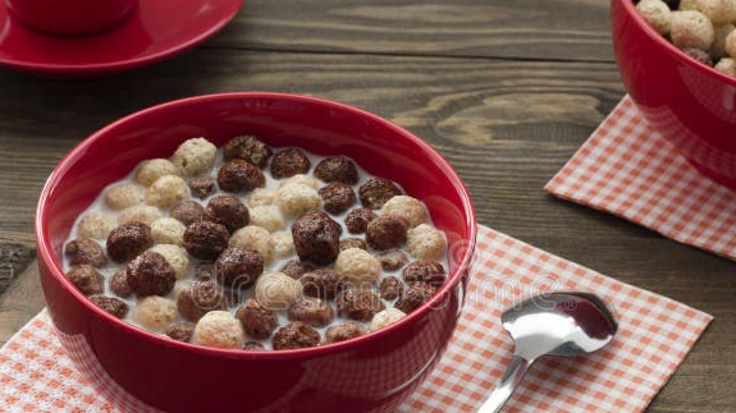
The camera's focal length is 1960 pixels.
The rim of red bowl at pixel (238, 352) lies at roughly 59.7 cm from the camera.
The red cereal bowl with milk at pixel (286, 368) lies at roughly 60.1 cm from the camera.
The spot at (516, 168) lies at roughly 80.8 cm from the camera.
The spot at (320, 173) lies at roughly 69.7 cm from the camera.
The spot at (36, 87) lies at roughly 83.9 cm from the camera.
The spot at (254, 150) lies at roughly 69.9 cm from the camera.
